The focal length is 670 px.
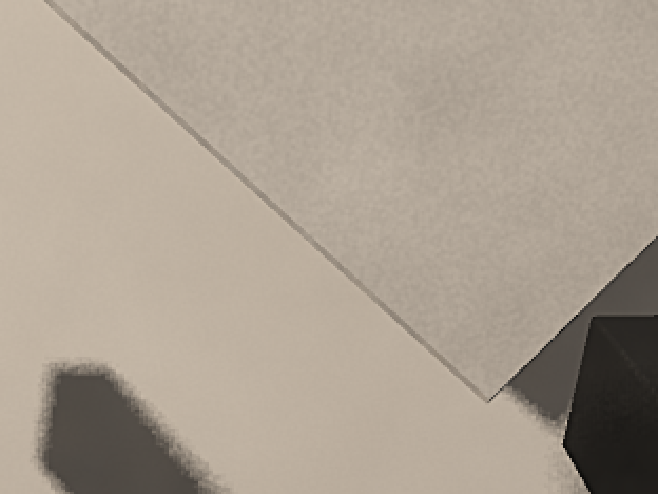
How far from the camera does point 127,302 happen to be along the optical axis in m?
0.118

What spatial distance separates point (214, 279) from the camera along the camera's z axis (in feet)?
0.393

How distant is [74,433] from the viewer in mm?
123

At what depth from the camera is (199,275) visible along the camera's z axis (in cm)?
11.9

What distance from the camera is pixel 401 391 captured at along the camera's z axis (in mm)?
132
